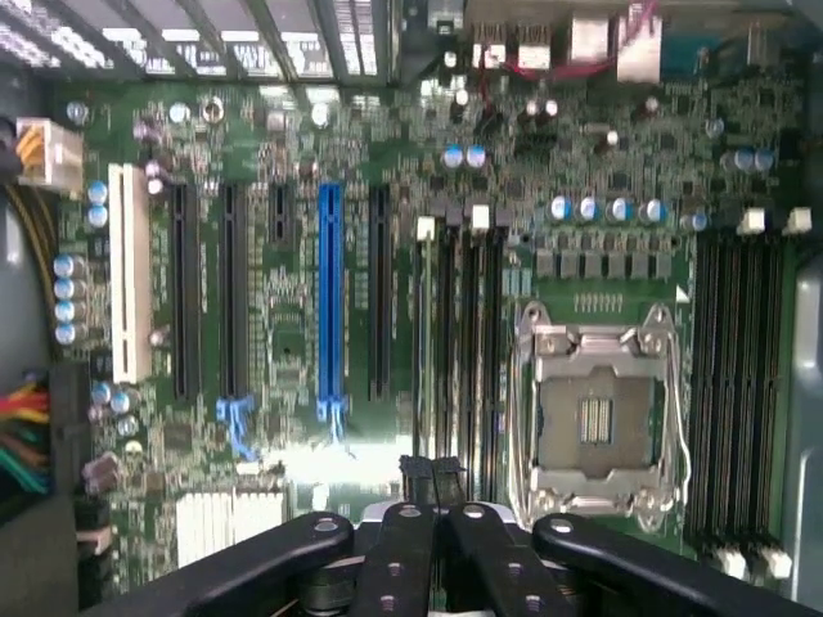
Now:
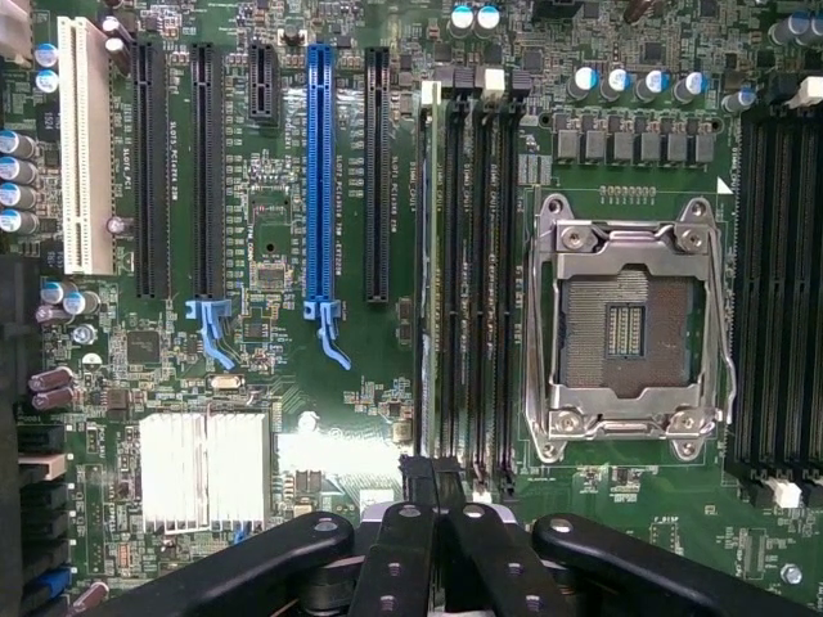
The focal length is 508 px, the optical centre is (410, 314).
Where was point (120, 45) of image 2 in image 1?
[160, 187]
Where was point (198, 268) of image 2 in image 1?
[225, 370]
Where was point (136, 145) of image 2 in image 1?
[173, 269]
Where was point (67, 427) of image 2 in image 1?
[112, 505]
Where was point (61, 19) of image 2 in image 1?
[111, 167]
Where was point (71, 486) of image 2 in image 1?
[115, 556]
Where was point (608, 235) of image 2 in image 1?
[580, 341]
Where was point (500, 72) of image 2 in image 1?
[485, 209]
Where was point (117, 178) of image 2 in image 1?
[155, 293]
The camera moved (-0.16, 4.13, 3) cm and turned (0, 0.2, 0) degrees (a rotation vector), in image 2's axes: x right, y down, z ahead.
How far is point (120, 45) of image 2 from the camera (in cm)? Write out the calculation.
Same point in image 1: (160, 187)
Lens distortion: small
Without the rotation = (160, 187) rotated by (0, -0.2, 0) degrees = (158, 187)
Parallax in y = 187 - 45 = 142 px
Pixels from centre = 187 - 314 = -127 px
Depth = (focal length * move down - pixels from centre * move ahead) / parallax = (508 * 4.13 - (-127) * 3) / 142 = (2098.04 - (-381)) / 142 = 2479.04 / 142 = 17.5 cm
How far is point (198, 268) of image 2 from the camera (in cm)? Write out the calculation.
Same point in image 1: (225, 370)
Lens distortion: small
Without the rotation = (225, 370) rotated by (0, -0.2, 0) degrees = (223, 370)
Parallax in y = 370 - 268 = 102 px
Pixels from centre = 370 - 314 = 56 px
Depth = (focal length * move down - pixels from centre * move ahead) / parallax = (508 * 4.13 - 56 * 3) / 102 = (2098.04 - 168) / 102 = 1930.04 / 102 = 18.9 cm
